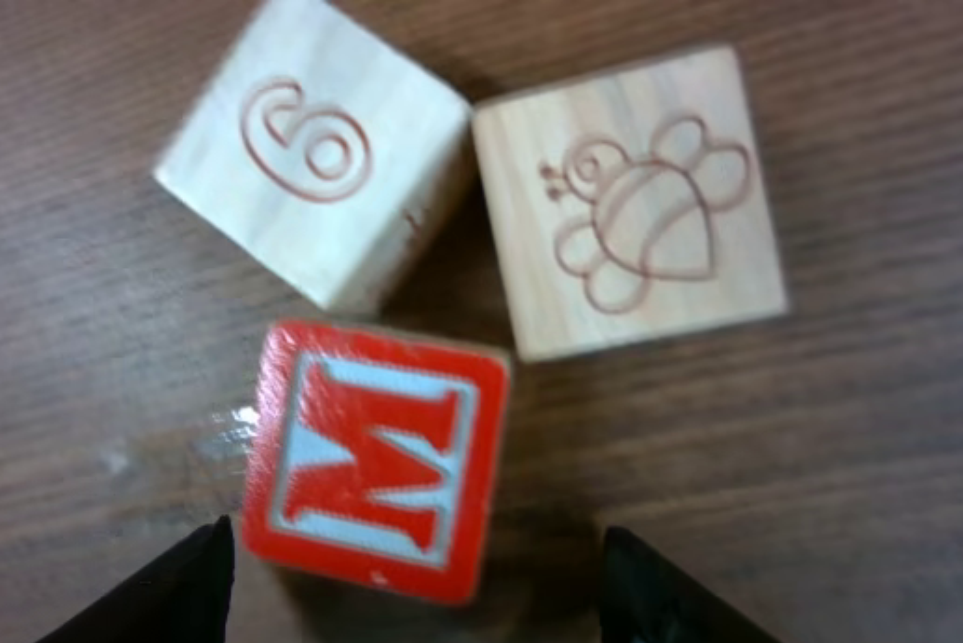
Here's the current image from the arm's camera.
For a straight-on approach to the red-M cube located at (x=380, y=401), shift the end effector 0 centimeters left and 3 centimeters up.
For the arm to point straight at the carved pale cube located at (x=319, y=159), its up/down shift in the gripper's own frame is 6 centimeters up.
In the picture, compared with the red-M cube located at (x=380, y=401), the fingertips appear lower.
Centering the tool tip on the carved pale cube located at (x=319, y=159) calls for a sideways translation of 1 centimeter left.
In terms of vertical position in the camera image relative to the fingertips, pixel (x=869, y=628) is further down.
